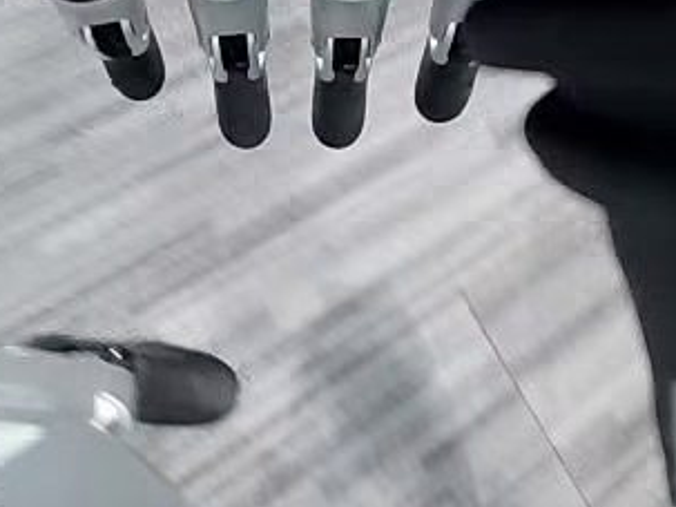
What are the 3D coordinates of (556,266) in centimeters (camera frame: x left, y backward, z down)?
(-23.5, -76.1, 1.4)

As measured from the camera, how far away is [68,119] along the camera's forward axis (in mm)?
613

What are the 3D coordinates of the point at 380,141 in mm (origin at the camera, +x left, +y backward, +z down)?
(-43, -707, -114)

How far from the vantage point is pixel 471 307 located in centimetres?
72.1

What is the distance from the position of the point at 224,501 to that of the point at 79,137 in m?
0.350

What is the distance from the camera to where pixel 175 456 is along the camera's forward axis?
2.001 feet

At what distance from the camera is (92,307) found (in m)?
0.602

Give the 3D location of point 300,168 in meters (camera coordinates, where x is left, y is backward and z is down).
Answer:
(0.037, -0.676, -0.083)

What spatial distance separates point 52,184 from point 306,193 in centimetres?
23.4

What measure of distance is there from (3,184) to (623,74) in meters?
0.618

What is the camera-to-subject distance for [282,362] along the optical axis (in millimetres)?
649

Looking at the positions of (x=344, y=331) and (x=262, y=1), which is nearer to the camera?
(x=262, y=1)

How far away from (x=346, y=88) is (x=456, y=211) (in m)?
0.566

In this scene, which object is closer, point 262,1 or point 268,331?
point 262,1

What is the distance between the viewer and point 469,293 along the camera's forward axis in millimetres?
722

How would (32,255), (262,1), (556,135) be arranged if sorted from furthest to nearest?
(32,255), (262,1), (556,135)

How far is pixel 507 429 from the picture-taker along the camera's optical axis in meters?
0.719

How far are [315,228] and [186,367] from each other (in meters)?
0.188

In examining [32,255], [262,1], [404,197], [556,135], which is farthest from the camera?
[404,197]

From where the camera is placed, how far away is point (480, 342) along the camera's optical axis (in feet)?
2.360

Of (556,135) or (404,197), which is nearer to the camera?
(556,135)

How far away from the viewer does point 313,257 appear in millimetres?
670

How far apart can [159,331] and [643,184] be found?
1.929 feet
